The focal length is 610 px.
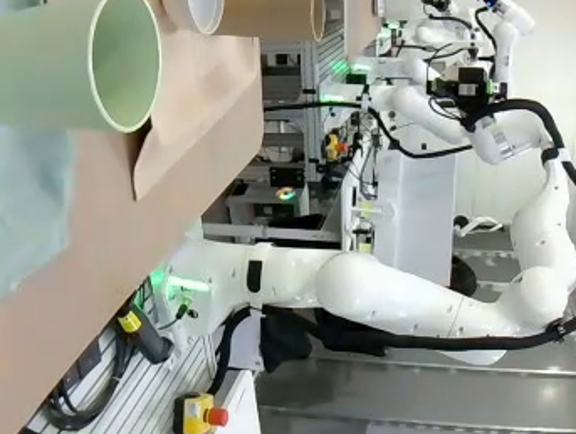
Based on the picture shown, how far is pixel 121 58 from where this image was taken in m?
0.363

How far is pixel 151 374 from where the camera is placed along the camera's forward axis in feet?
3.541

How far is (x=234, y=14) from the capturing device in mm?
708

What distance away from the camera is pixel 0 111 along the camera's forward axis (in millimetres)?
336
